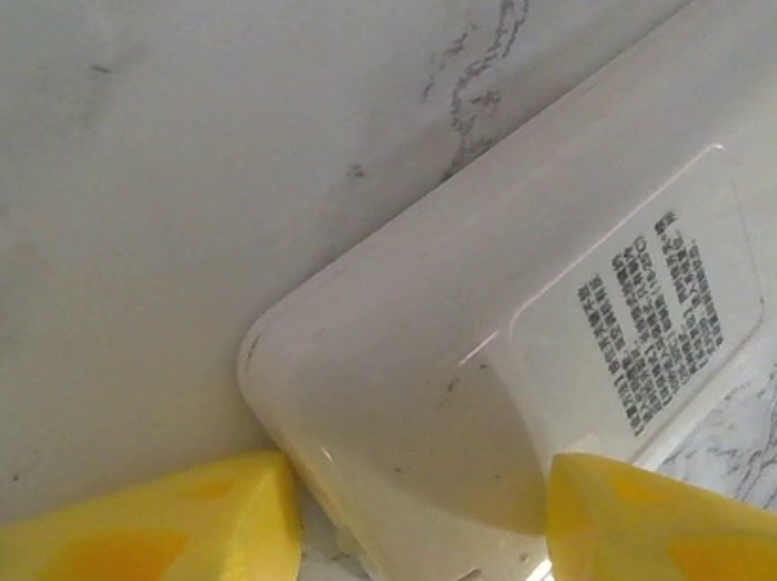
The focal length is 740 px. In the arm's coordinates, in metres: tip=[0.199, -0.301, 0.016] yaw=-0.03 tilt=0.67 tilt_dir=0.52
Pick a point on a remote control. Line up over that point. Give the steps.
Remote control: at (571, 296)
Spot straight below the gripper: (423, 486)
Gap right in the image ≈ 0.012 m
Gap up in the image ≈ 0.026 m
Image right, in the arm's axes = (cos(yaw), sin(yaw)) = (cos(-0.03), sin(-0.03)) = (1.000, -0.030)
Image up, in the arm's axes = (-sin(yaw), cos(yaw)) = (0.030, 1.000)
Move = gap right × image right + gap up × image up = 0.012 × (1.000, -0.030) + 0.026 × (0.030, 1.000) = (0.013, 0.026) m
Target = tip + move = (0.199, -0.301) + (0.013, 0.026) = (0.212, -0.275) m
Distance to move = √(0.013² + 0.026²) = 0.029 m
Lined up to begin with (within 0.02 m)? 0.029 ≥ 0.02, so no
